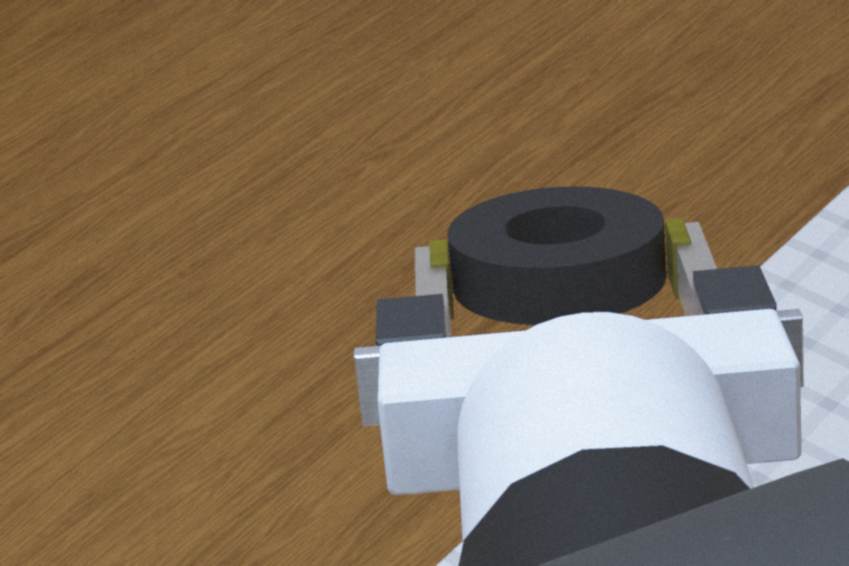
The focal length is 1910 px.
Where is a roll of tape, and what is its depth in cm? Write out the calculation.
Location: (557, 271)
Opposite edges: (450, 265), (665, 244)
Apparent size = sqrt((665 - 450)^2 + (265 - 244)^2) = 216 px
Real size: about 6.6 cm
Depth = focal length * real size / apparent size = 1910 * 6.6 / 216 = 58.4 cm
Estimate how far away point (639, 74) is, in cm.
243.2
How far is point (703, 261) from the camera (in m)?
0.565
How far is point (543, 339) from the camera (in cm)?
46.7
